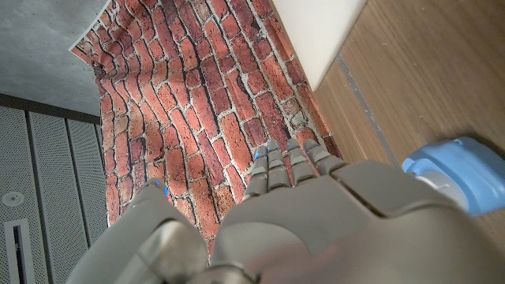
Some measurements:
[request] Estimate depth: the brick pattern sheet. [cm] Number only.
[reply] 66.1
